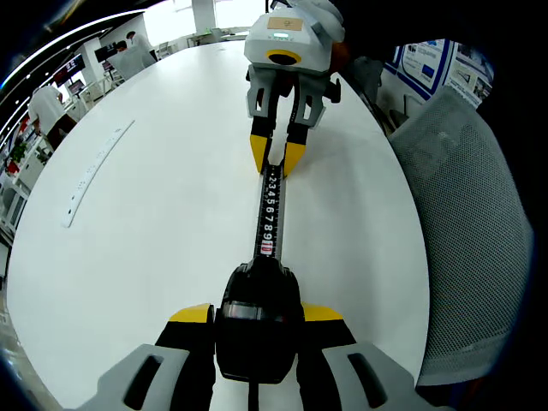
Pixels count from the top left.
100 millimetres: is the point at (311, 150) farther than that from the camera?

yep

Less than 70 millimetres from the camera: is that where the point at (185, 265) is?

nope

How far is the point at (155, 106) to the point at (311, 150)?

417 millimetres

Work out which of the point at (175, 204) and the point at (241, 145) is closer to the camera.

the point at (175, 204)

